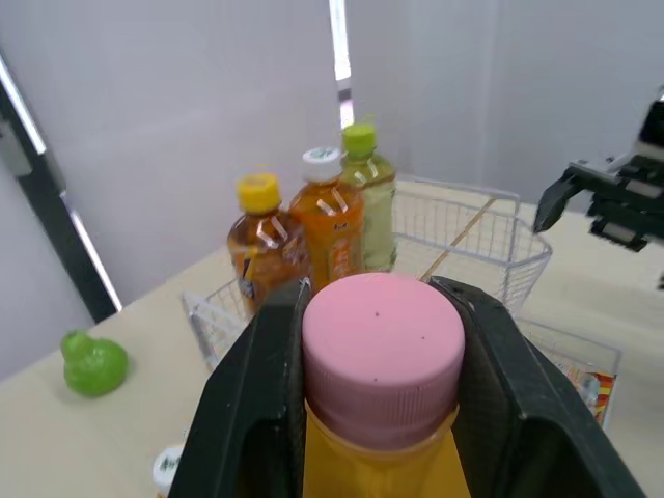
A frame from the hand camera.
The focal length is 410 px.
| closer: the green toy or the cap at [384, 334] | the cap |
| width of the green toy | 76 mm |
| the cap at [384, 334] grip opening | 27 mm |
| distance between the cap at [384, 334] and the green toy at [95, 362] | 543 mm |
